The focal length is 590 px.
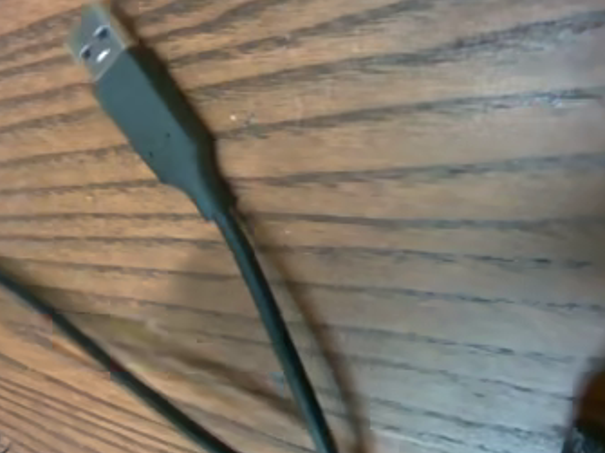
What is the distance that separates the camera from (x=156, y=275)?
0.456 ft

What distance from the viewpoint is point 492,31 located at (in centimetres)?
8.8

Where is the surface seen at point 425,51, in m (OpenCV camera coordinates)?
(0.019, -0.028, 0.094)

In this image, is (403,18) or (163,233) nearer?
(403,18)

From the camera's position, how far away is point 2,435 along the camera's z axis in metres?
0.203

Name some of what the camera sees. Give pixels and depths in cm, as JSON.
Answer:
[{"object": "plug", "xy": [125, 76], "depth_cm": 11.8}]

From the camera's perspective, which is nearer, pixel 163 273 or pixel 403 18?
pixel 403 18

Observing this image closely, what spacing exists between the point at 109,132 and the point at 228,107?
0.113ft

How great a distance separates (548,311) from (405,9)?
0.177 ft

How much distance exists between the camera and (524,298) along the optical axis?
0.098 meters

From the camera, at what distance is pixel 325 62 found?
102 millimetres

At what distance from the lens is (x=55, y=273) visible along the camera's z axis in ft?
0.521

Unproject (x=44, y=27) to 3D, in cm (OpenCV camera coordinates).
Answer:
(-6.0, -4.6, 13.2)

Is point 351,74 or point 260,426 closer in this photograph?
point 351,74

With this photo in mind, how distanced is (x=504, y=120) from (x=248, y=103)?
47mm

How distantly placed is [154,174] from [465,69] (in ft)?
0.231

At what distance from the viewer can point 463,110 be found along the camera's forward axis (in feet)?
0.308

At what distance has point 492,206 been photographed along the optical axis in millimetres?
96
